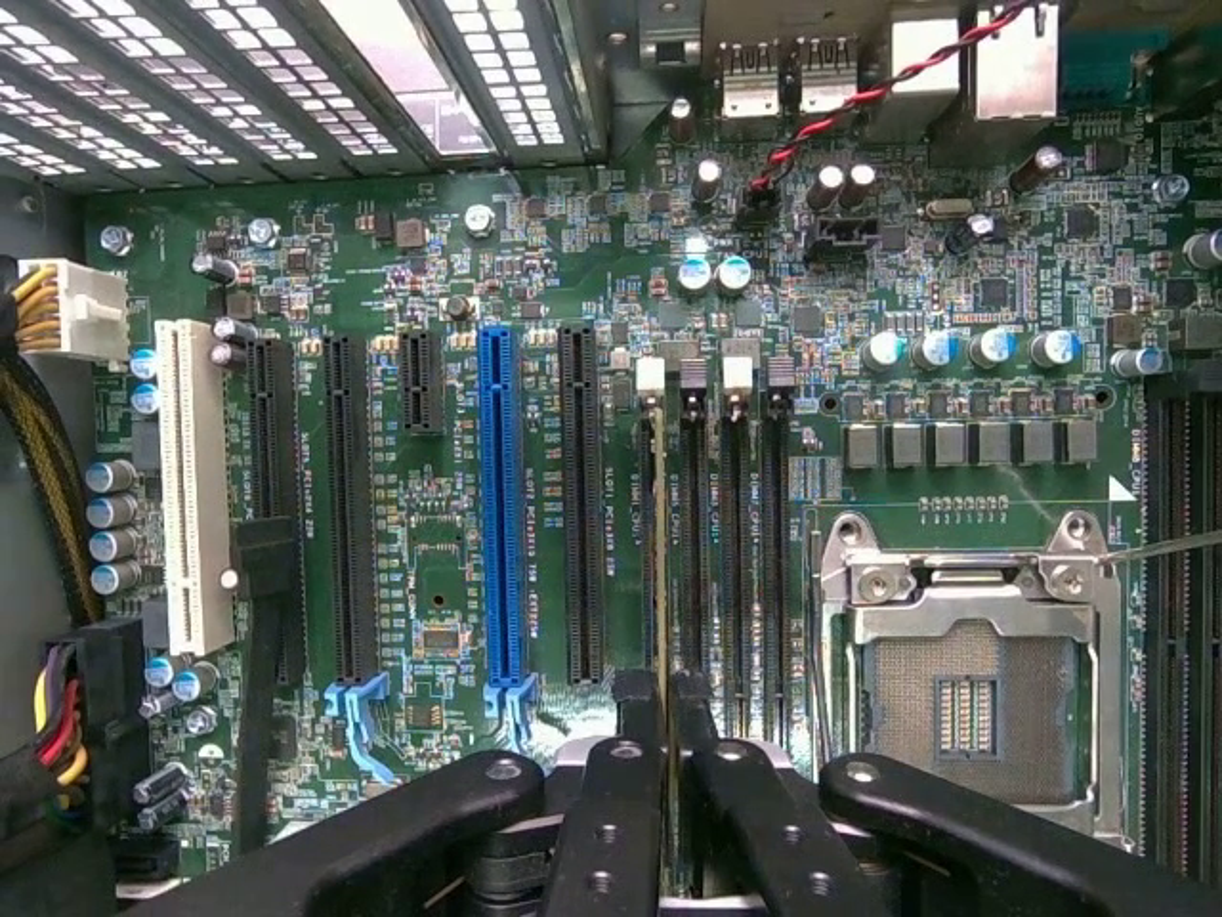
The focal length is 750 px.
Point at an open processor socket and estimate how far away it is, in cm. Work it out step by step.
Location: (963, 688)
Edges: (828, 678), (1122, 676)
Size in pixels = √((1122 − 828)² + (678 − 676)²) = 294 px
Real size ≈ 7.3 cm
Depth = focal length × real size ÷ size in pixels = 750 × 7.3 ÷ 294 = 18.6 cm
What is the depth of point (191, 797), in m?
0.21
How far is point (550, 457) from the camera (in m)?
0.20
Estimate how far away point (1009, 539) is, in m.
0.19
